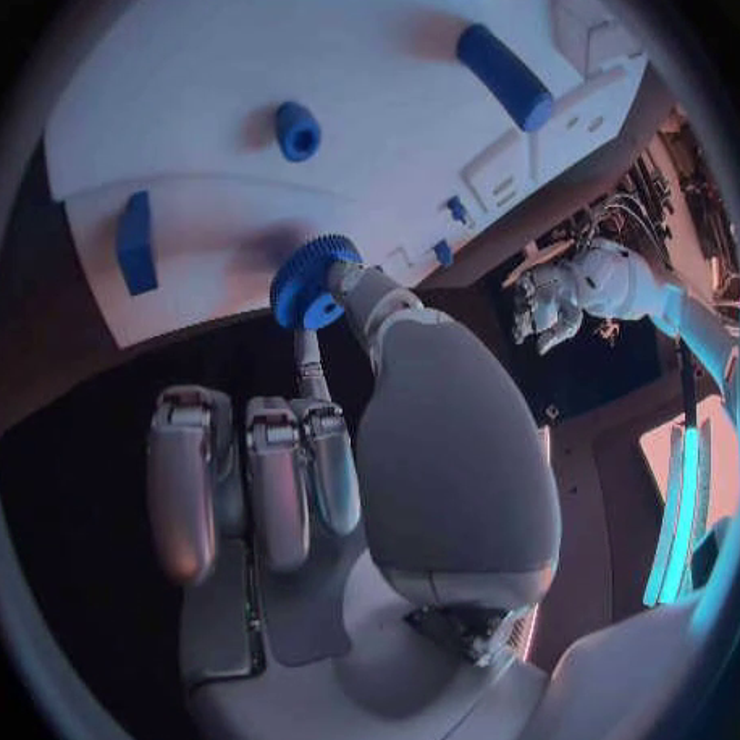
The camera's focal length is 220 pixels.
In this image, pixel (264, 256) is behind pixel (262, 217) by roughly 27 millimetres.
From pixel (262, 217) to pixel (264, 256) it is 30 millimetres.
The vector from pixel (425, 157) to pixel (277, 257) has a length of 109 millimetres.
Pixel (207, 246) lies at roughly 88 millimetres from the camera.
